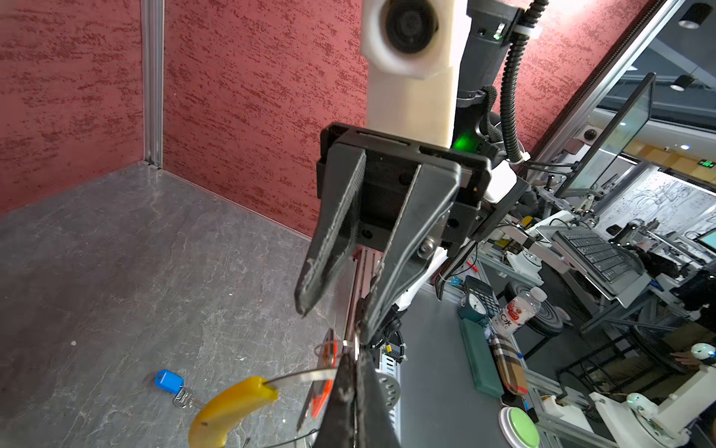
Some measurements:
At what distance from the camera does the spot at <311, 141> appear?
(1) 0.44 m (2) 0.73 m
2
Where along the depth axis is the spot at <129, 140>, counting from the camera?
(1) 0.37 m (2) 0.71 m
2
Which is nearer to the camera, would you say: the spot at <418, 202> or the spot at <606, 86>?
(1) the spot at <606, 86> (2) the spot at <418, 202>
2
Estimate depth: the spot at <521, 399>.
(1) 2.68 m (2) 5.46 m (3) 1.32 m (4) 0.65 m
4
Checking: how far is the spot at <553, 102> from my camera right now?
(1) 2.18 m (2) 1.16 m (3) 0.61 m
3
